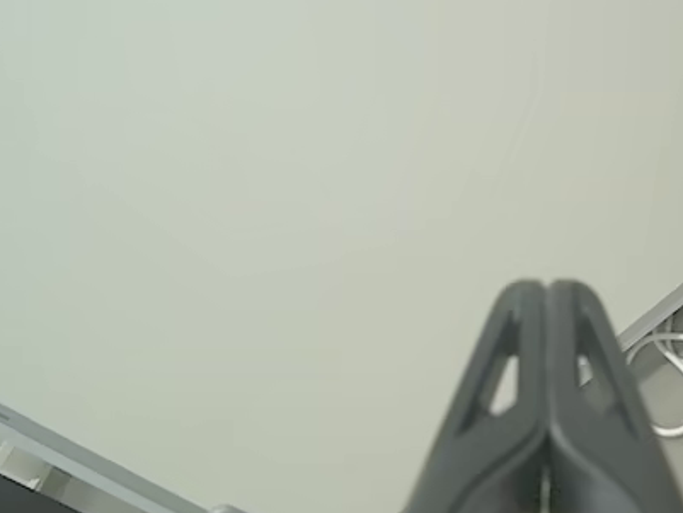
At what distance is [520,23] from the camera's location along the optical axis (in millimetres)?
654

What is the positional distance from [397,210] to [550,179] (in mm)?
141

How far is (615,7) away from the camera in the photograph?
2.080 ft

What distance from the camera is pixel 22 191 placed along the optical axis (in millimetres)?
806

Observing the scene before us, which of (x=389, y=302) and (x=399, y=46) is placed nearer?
(x=399, y=46)

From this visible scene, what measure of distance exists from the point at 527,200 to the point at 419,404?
0.880 feet

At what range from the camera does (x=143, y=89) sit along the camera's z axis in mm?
735

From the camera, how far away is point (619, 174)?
71.1cm

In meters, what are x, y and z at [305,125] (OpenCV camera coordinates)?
(-0.029, -0.111, 0.732)

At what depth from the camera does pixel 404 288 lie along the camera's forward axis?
2.658 feet

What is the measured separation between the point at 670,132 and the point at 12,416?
724mm

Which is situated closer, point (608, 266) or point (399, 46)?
point (399, 46)

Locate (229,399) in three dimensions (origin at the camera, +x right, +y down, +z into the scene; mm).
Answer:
(-112, 148, 915)

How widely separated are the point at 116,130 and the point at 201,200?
0.088 meters

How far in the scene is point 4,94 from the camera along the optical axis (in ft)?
2.482

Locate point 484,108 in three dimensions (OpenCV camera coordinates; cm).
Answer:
(11.8, -12.6, 69.8)

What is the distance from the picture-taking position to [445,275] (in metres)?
0.795

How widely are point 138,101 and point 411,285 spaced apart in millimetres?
282

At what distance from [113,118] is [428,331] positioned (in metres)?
0.337

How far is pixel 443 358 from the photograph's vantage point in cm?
84.8
